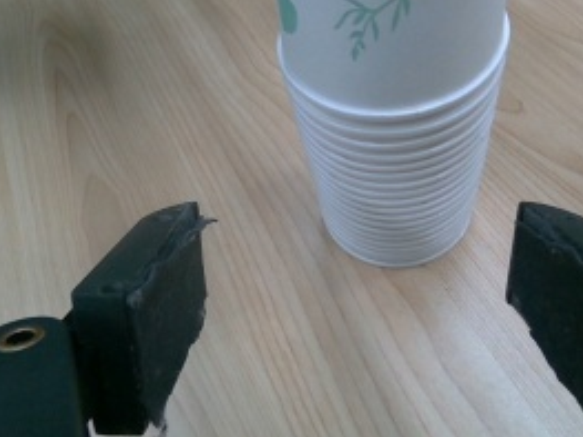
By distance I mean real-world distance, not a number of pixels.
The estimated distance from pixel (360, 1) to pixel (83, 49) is 11.8 inches.
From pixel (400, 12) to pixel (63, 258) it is 8.6 inches.
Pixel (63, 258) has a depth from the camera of 10.2 inches.
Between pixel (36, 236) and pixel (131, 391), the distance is 9.1 inches.
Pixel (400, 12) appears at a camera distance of 4.4 inches.
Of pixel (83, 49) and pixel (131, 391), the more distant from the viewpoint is pixel (83, 49).
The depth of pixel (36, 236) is 10.7 inches.
